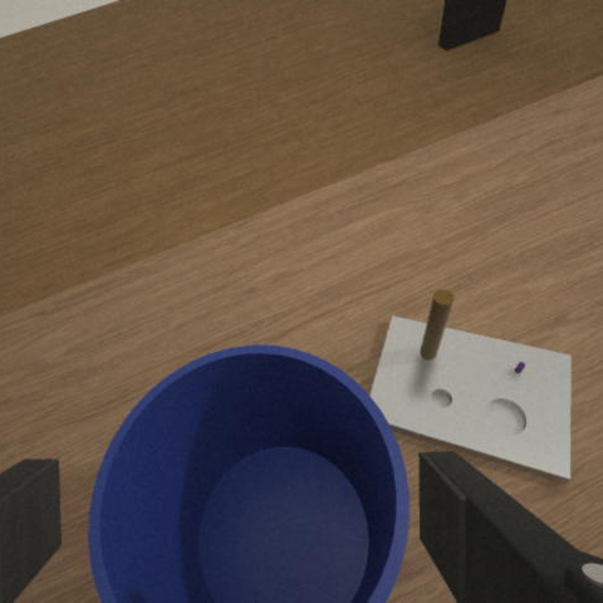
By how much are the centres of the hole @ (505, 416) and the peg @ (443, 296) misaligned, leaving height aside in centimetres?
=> 6.1cm.
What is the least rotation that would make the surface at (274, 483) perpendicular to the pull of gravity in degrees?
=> 0°.
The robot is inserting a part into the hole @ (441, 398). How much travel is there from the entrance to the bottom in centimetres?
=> 0.7cm.
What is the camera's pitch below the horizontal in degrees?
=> 53°.
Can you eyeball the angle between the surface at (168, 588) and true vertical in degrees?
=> 4°.
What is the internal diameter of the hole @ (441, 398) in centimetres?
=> 1.3cm.
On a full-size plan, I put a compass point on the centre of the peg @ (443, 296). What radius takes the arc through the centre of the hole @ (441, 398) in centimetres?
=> 3.4cm.
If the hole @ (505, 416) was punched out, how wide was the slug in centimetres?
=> 2.4cm.
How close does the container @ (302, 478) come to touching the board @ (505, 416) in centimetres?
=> 3.0cm.
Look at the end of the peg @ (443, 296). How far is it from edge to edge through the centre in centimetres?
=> 1.2cm.
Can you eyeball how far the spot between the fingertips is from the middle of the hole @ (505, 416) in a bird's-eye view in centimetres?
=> 15.4cm.
